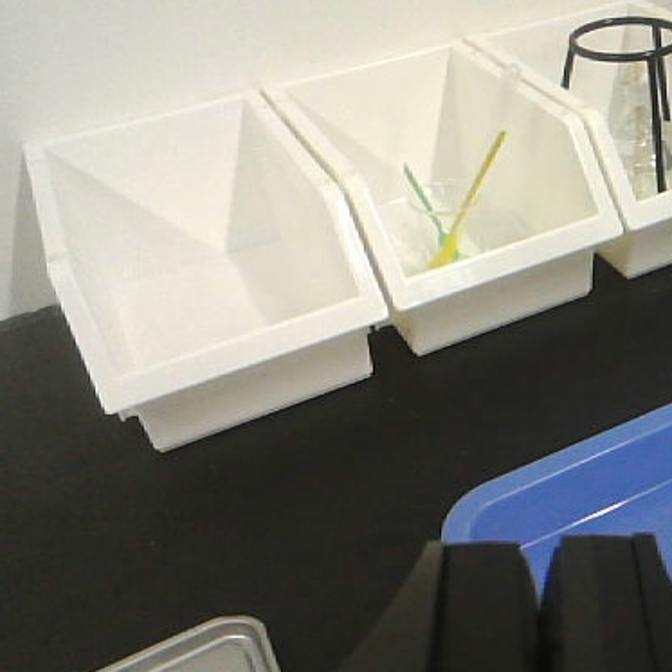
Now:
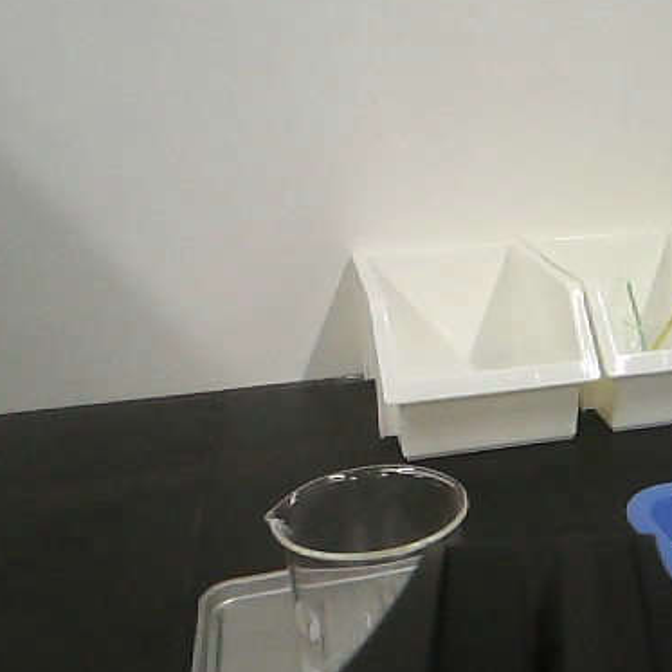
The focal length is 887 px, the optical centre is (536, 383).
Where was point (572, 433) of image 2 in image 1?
[368, 371]
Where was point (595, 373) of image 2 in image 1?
[380, 311]
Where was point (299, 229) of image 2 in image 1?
out of view
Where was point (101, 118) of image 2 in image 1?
out of view
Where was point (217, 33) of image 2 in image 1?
out of view
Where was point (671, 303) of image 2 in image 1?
[464, 145]
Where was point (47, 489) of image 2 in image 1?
out of view
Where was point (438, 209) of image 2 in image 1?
[132, 65]
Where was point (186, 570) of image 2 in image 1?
out of view
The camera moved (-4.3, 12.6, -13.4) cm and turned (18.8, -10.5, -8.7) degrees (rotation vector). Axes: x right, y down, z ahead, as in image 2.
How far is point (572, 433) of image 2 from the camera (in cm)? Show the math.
Same point in image 1: (368, 371)
Lens distortion: small
With the camera's turn undone = (368, 371) rotated by (-18.8, 10.5, 8.7) degrees = (510, 655)
Shift in y = 655 − 433 = 222 px
Pixels from centre = 655 − 383 = 272 px
Depth = (focal length × move down − pixels from centre × move ahead) / shift = (887 × 12.6 − 272 × (-13.4)) / 222 = (11176.2 − (-3644.8)) / 222 = 14821 / 222 = 66.8 cm
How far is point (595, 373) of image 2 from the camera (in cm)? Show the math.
Same point in image 1: (380, 311)
Lens distortion: small
With the camera's turn undone = (380, 311) rotated by (-18.8, 10.5, 8.7) degrees = (533, 594)
Shift in y = 594 − 373 = 221 px
Pixels from centre = 594 − 383 = 211 px
Depth = (focal length × move down − pixels from centre × move ahead) / shift = (887 × 12.6 − 211 × (-13.4)) / 221 = (11176.2 − (-2827.4)) / 221 = 14003.6 / 221 = 63.4 cm
